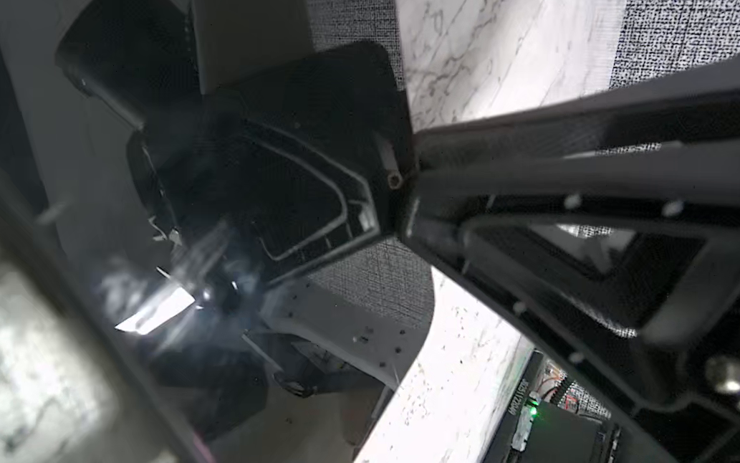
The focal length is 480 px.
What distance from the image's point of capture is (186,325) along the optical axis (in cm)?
8.0

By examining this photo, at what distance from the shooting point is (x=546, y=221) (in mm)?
95

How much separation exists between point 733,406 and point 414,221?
0.223 ft

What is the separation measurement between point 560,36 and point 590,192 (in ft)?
0.722

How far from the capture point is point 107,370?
6.9 cm

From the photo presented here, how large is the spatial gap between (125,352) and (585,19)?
346 mm

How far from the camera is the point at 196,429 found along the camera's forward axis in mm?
86

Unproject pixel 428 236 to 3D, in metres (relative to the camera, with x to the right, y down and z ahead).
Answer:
(0.012, 0.001, 0.105)

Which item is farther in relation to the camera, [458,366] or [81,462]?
[458,366]

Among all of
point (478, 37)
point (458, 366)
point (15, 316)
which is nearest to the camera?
point (15, 316)

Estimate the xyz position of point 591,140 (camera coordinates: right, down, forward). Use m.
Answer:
(0.048, -0.019, 0.112)

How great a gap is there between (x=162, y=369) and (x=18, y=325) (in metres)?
0.025

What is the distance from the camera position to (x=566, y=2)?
272mm

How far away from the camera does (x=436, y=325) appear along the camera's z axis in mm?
203

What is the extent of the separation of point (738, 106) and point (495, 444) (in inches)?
13.34

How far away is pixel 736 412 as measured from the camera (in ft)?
0.322

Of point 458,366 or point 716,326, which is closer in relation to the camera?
point 716,326

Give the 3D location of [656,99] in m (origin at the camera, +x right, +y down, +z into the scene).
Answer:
(0.060, -0.026, 0.108)

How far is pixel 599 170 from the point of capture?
9.1cm

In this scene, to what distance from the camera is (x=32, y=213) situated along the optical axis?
5.5cm

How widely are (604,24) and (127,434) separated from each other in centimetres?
43.5

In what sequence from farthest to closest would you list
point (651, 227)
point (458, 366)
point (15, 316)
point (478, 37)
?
point (458, 366) → point (478, 37) → point (651, 227) → point (15, 316)
